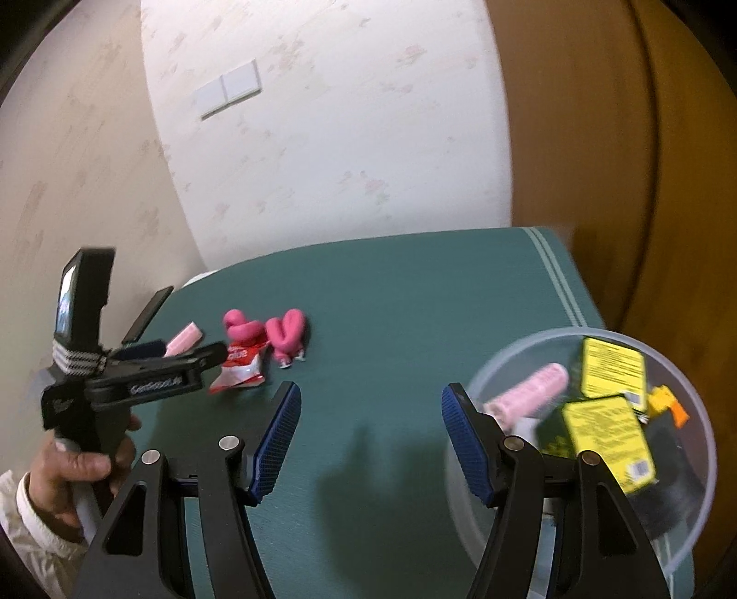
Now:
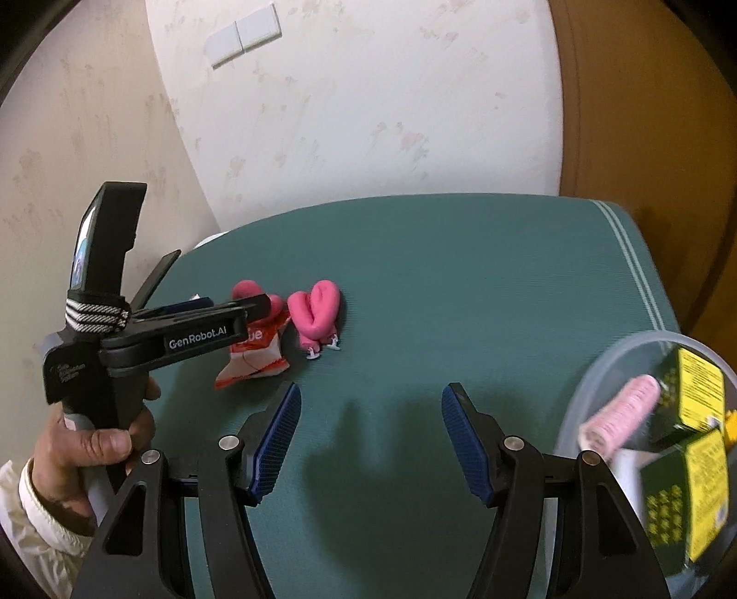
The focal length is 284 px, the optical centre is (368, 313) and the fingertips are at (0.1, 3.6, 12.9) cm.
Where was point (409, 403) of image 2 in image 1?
[368, 403]
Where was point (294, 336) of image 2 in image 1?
[271, 353]
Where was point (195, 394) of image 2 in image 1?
[186, 405]
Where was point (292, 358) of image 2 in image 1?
[270, 369]
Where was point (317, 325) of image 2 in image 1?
[286, 341]
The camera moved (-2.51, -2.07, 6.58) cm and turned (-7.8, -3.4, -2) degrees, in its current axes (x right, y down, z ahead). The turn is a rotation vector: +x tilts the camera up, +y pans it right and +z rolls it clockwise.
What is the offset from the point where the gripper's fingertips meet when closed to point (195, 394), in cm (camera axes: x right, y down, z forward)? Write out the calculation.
In image 1: (186, 405)
Lens distortion: too large to triangulate
Estimated depth ~ 22.0 cm
Right of the camera ~ -16.1 cm
Down from the camera ~ 7.5 cm
Offset = (right, down, depth) - fingertips = (-16.1, 7.5, 22.0) - (0.1, 3.6, 12.9) = (-16.2, 3.9, 9.1) cm
Is that point where the fingertips would close? no
